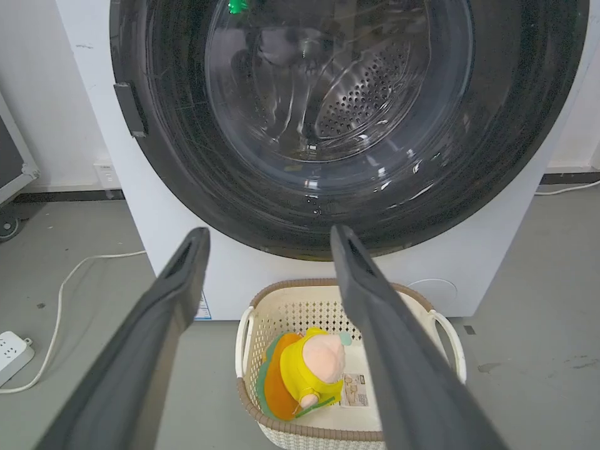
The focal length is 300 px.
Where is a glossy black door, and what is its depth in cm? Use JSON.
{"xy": [175, 157], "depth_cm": 38.2}
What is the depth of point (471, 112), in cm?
34.7
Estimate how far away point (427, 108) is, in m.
0.40
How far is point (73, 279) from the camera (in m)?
0.81
